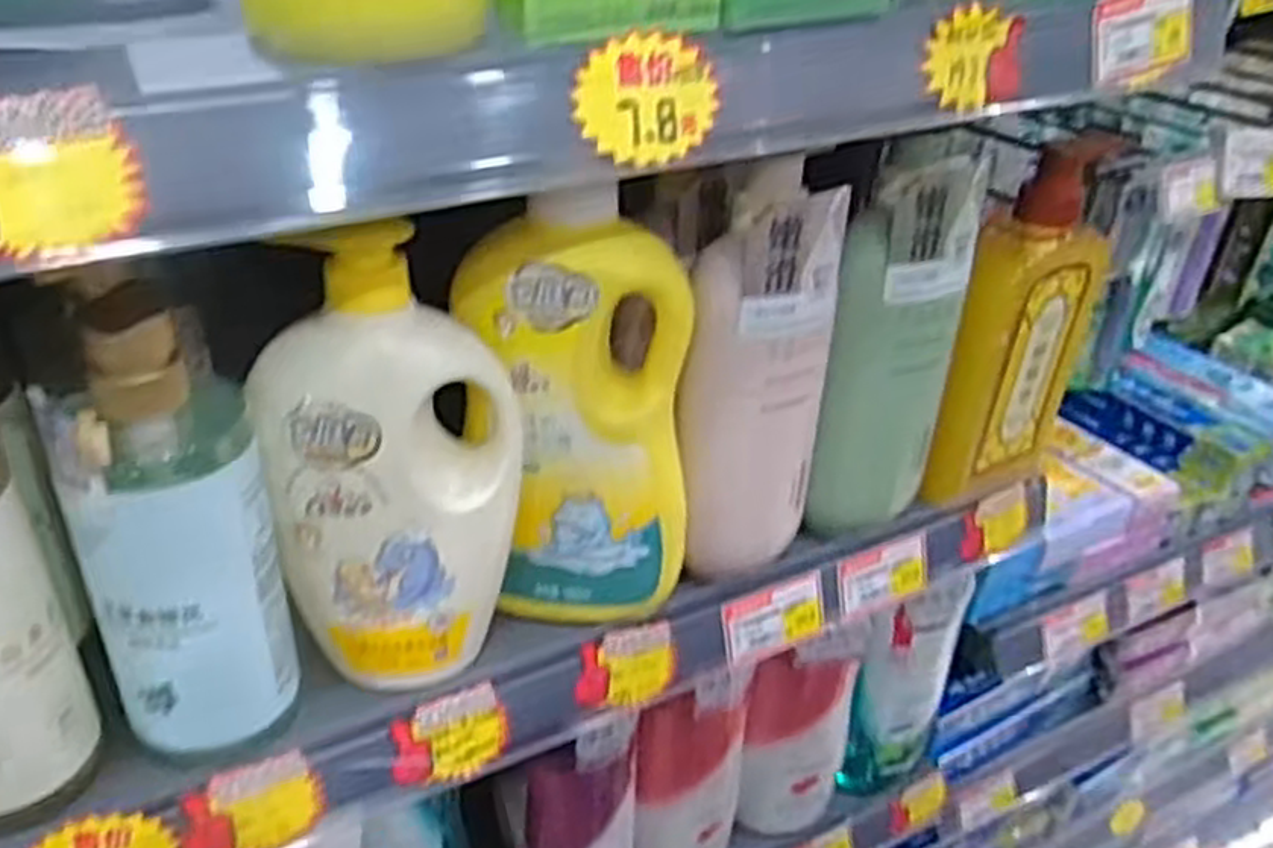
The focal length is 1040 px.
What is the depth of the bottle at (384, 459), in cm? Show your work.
Endpoints: (339, 227), (443, 682)
Physical span ≈ 21.9 cm
Span in pixels = √((443 - 339)² + (682 - 227)²) = 467 px
Distance = focal length · physical span / span in pixels = 1040 · 21.9 / 467 = 48.8 cm
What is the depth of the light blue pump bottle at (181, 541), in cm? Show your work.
Endpoints: (84, 389), (181, 755)
Physical span ≈ 16.9 cm
Span in pixels = √((181 - 84)² + (755 - 389)²) = 379 px
Distance = focal length · physical span / span in pixels = 1040 · 16.9 / 379 = 46.4 cm
